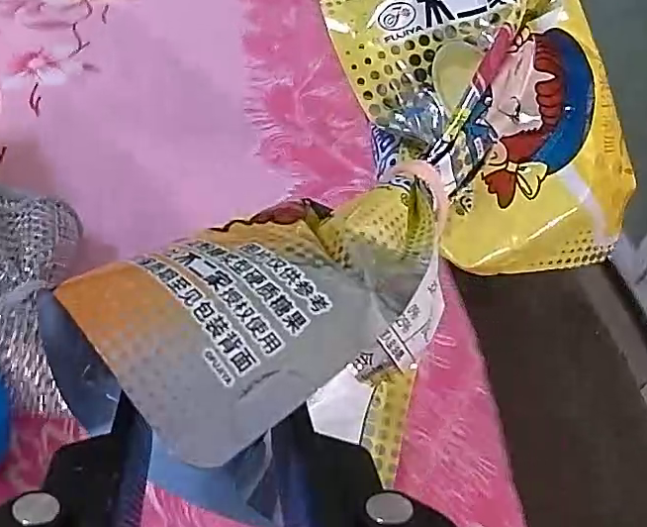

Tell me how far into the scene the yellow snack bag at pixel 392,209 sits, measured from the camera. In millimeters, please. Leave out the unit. 140
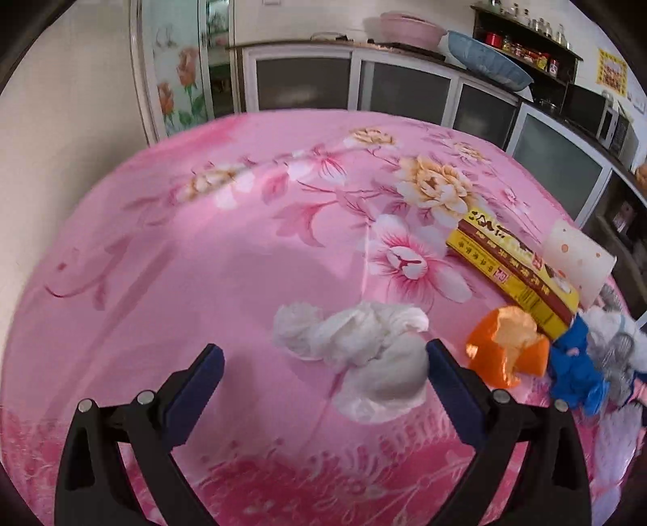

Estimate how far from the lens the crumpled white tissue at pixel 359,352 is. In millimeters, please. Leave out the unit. 102
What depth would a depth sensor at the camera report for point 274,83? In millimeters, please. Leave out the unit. 749
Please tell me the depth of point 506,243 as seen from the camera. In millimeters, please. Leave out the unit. 148
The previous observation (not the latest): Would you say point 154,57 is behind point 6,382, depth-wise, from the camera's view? Yep.
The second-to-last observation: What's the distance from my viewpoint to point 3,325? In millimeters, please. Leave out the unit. 165
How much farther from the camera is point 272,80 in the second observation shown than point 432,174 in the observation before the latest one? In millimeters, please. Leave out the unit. 588
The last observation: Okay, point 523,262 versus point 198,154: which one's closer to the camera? point 523,262
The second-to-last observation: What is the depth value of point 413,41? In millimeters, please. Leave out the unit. 152
